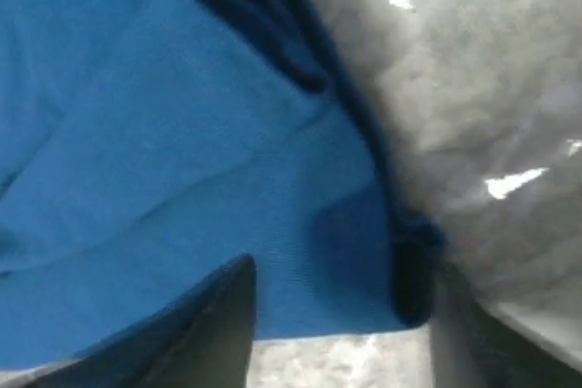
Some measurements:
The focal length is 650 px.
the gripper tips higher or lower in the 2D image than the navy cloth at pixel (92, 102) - Lower.
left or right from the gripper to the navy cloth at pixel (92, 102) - Left.
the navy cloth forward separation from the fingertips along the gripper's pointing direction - 5 centimetres.
